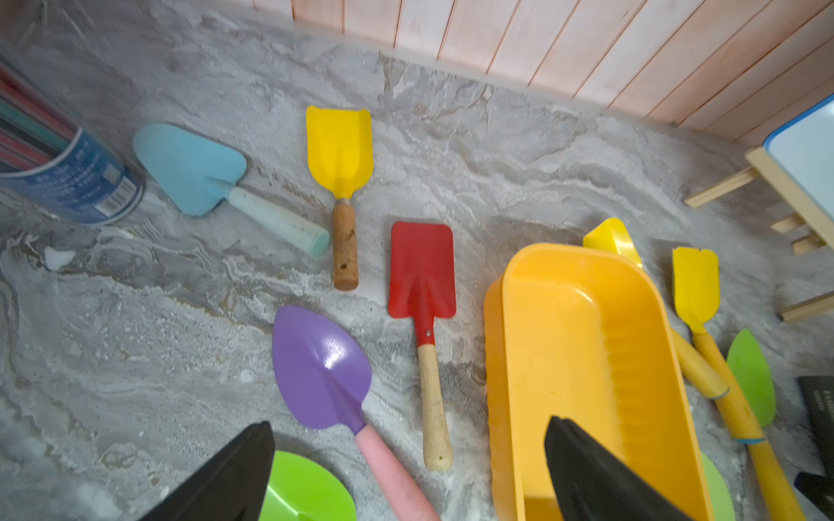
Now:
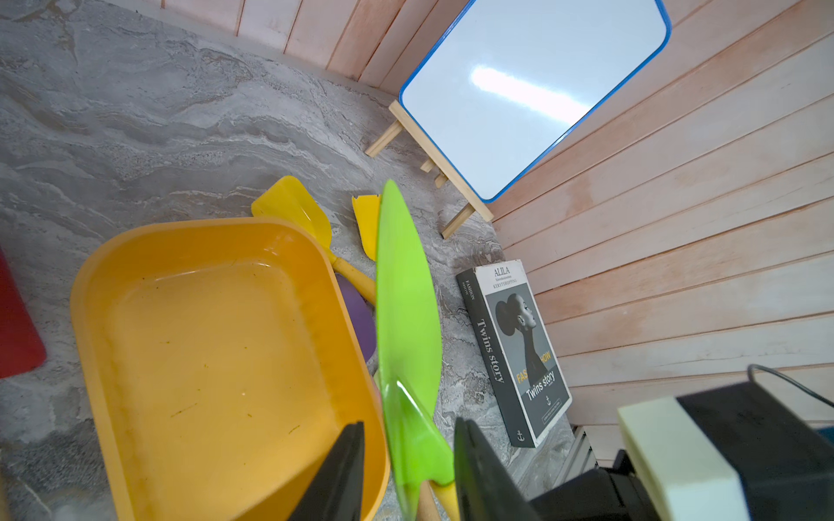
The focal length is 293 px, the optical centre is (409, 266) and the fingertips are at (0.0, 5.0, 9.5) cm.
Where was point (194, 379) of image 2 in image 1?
[522, 365]
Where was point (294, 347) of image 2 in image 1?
[595, 375]
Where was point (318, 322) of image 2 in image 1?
[627, 362]
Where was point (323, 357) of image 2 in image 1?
[625, 399]
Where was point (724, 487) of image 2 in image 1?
out of view
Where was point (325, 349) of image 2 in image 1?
[630, 392]
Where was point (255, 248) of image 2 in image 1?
[580, 276]
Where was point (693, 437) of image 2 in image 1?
out of view
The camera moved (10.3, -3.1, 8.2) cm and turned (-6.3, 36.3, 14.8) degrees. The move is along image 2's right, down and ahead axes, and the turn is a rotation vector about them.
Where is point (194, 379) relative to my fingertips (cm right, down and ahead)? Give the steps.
Same point in image 1: (522, 365)
Lens distortion: small
Corrected for the turn = (522, 365) rotated by (6.3, -36.3, -14.8) degrees = (347, 319)
Parallax in x = 347 - 194 = 153 px
Pixels from centre = 347 - 409 = -62 px
Depth = (focal length × move right - pixels from centre × move ahead) / parallax = (293 × 10.3 - (-62) × 8.2) / 153 = (3017.9 - (-508.4)) / 153 = 3526.3 / 153 = 23.0 cm
Right of the camera ≈ -16.9 cm
Down from the camera ≈ 8.3 cm
Offset = (right, down, depth) - fingertips = (-16.9, 8.3, 23.0) - (0.0, 5.0, 9.5) = (-16.9, 3.3, 13.5) cm
Between the fingers? no
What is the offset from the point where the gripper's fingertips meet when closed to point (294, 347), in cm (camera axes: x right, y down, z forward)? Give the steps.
Same point in image 1: (595, 375)
Lens distortion: small
Corrected for the turn = (595, 375) rotated by (6.3, -36.3, -14.8) degrees = (402, 305)
Parallax in x = 402 - 294 = 108 px
Pixels from centre = 402 - 409 = -7 px
Depth = (focal length × move right - pixels from centre × move ahead) / parallax = (293 × 10.3 - (-7) × 8.2) / 108 = (3017.9 - (-57.4)) / 108 = 3075.3 / 108 = 28.5 cm
Right of the camera ≈ -11.2 cm
Down from the camera ≈ 7.4 cm
Offset = (right, down, depth) - fingertips = (-11.2, 7.4, 28.5) - (0.0, 5.0, 9.5) = (-11.2, 2.4, 19.0) cm
Between the fingers? no
